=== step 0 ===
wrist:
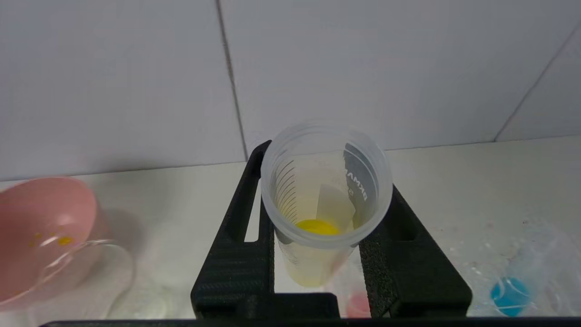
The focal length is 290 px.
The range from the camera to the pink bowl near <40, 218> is 0.368 m.
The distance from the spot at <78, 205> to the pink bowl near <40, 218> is 0.046 m.
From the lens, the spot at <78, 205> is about 0.377 m away.
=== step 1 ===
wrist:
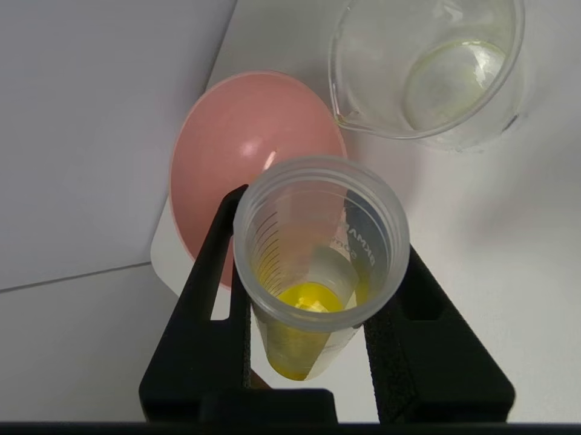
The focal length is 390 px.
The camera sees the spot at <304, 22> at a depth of 0.322 m.
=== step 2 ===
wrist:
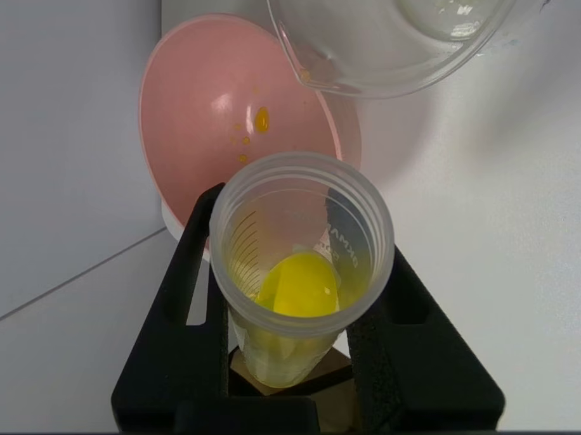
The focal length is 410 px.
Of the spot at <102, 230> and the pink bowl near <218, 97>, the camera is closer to the pink bowl near <218, 97>.
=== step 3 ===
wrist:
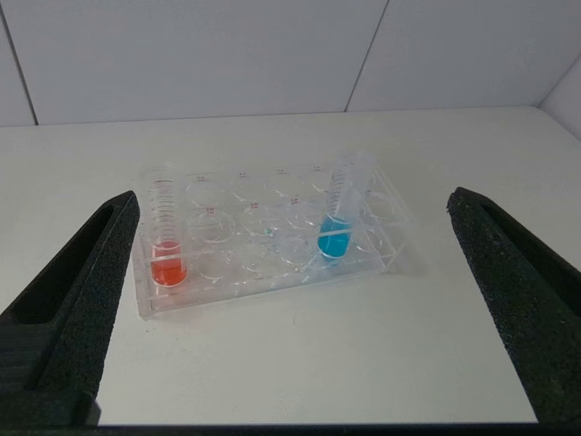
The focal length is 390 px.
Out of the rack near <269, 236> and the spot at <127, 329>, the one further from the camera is the rack near <269, 236>.
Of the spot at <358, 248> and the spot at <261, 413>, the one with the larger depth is the spot at <358, 248>.
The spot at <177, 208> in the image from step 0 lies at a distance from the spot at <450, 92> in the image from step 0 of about 0.411 m.
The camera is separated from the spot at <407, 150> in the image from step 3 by 0.562 m.
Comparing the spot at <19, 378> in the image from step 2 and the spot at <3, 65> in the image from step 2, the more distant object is the spot at <19, 378> in the image from step 2.
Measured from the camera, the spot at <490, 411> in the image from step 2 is 0.067 m away.
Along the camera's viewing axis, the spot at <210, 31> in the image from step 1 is 0.346 m out.
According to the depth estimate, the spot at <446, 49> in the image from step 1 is 0.266 m from the camera.
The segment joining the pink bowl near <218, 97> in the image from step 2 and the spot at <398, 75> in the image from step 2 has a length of 0.119 m.
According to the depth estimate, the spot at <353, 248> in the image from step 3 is 0.423 m from the camera.
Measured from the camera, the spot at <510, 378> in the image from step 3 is 0.366 m away.
